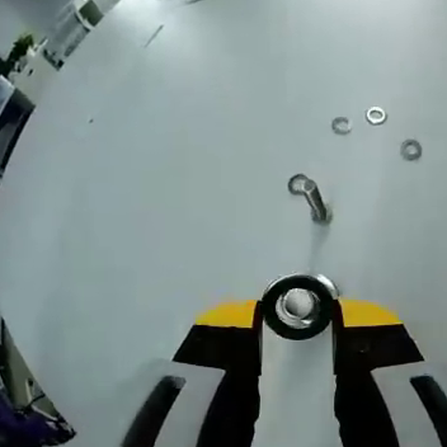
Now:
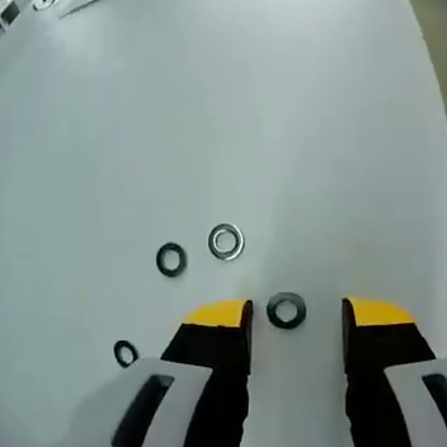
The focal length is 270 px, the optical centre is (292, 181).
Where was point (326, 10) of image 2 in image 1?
[415, 12]
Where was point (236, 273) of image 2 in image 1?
[382, 131]
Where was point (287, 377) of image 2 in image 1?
[412, 190]
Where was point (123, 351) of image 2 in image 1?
[296, 184]
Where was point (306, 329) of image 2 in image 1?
[422, 161]
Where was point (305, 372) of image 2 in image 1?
[423, 187]
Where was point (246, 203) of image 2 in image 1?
[385, 100]
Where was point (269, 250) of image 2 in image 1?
[400, 121]
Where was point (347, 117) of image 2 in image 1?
[434, 67]
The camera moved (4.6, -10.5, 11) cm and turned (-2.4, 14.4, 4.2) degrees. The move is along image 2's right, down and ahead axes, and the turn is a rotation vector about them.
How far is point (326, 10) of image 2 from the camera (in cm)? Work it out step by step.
In image 1: (415, 12)
Lens distortion: too large to triangulate
Estimated depth ≈ 20.6 cm
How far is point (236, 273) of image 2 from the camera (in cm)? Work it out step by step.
In image 1: (382, 131)
Lens distortion: too large to triangulate
Estimated depth ≈ 13.0 cm
